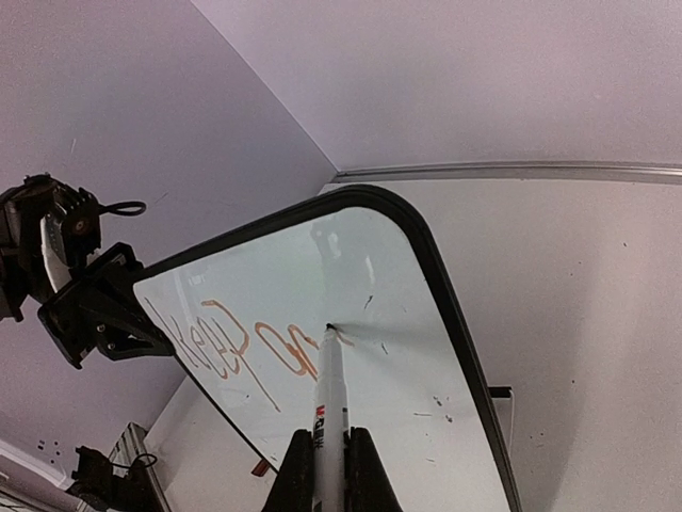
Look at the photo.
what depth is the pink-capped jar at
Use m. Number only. Not visible.
Give the pixel coordinates of the marker. (328, 389)
